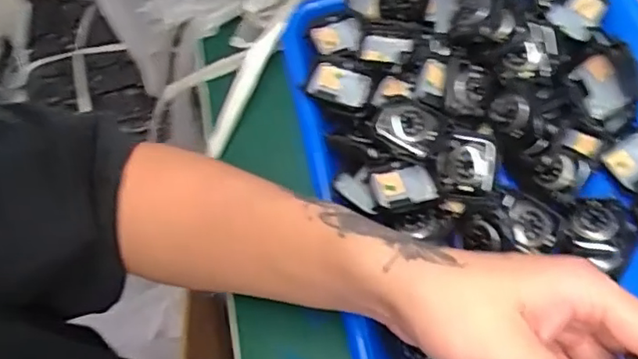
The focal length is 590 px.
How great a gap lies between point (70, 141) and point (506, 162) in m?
0.258

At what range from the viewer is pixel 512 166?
1.190 feet

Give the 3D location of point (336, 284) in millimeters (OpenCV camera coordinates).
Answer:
(10, 51, 289)

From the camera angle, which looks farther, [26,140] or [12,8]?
[12,8]

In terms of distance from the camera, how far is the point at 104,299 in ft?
1.404

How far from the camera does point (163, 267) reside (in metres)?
0.364

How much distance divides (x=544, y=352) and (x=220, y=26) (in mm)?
350

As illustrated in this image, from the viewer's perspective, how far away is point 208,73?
0.464 m

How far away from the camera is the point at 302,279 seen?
0.308 m

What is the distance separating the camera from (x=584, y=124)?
0.355m

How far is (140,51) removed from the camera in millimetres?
545

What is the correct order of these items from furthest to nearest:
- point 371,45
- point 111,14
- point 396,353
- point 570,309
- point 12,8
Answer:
point 12,8 → point 111,14 → point 371,45 → point 396,353 → point 570,309

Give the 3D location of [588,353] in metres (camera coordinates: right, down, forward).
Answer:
(0.130, 0.084, 0.264)

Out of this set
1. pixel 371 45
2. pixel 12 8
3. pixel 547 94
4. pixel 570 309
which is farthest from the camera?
pixel 12 8

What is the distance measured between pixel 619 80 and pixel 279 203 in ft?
0.729

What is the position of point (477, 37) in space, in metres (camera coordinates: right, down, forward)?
(0.101, -0.091, 0.367)

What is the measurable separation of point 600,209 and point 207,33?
328mm

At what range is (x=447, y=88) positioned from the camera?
15.05 inches

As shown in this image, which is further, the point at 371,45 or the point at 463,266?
the point at 371,45

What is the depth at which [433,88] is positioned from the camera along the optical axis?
15.21 inches

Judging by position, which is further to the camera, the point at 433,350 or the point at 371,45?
the point at 371,45

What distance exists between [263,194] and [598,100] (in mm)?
220

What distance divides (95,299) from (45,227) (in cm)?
10.9
